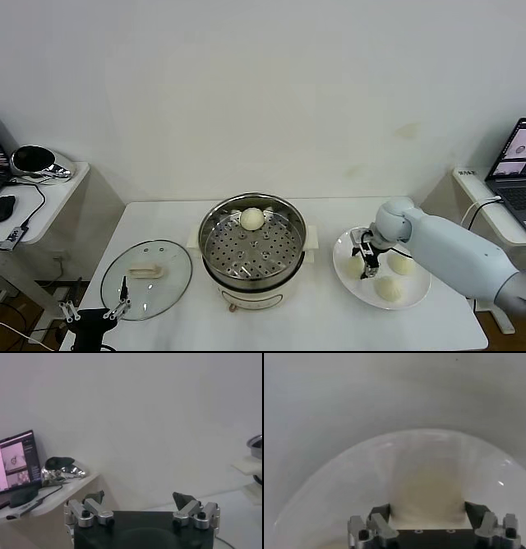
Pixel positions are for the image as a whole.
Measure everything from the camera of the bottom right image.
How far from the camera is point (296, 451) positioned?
0.233 m

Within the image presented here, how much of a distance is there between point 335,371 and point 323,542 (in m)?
0.172

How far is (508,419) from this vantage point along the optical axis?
0.811ft

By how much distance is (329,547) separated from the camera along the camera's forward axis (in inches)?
8.98

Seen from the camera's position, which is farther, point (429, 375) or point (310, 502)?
point (429, 375)

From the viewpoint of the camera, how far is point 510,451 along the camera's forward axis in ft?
0.813

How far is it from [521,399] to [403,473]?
0.163 m

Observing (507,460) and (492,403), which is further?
(492,403)

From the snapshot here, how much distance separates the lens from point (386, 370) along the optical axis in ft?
0.781

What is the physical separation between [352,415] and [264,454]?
0.305 ft

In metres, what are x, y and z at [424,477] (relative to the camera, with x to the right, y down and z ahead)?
(0.033, 0.030, 0.247)

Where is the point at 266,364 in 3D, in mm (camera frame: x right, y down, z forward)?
(-123, -83, 231)

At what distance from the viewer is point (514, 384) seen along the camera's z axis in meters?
0.247

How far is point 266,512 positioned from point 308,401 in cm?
11.7

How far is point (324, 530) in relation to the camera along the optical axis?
22.6 cm

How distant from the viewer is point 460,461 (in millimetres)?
224
